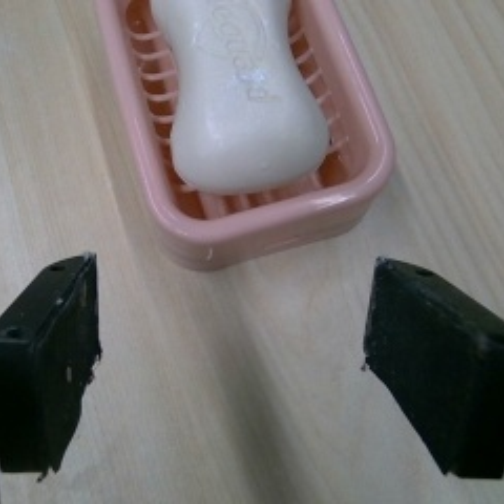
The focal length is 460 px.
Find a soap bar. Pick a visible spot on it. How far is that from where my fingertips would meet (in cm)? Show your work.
Where the fingertips would meet: pixel (224, 278), depth ~ 11.2 cm
Soap bar: pixel (248, 133), depth ~ 13.8 cm
Forward = object depth - fingertip depth = 13.8 - 11.2 = 2.6 cm
Right of the fingertips ~ 1.0 cm
Down from the fingertips ~ -4.2 cm
Distance = sqrt(forward**2 + right**2 + down**2) = sqrt(2.6**2 + 1.0**2 + (-4.2)**2) = 5.0 cm
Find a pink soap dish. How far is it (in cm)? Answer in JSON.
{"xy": [217, 229], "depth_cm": 14.6}
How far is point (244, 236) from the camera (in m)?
0.148
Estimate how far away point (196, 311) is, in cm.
17.2
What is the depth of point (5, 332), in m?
0.069
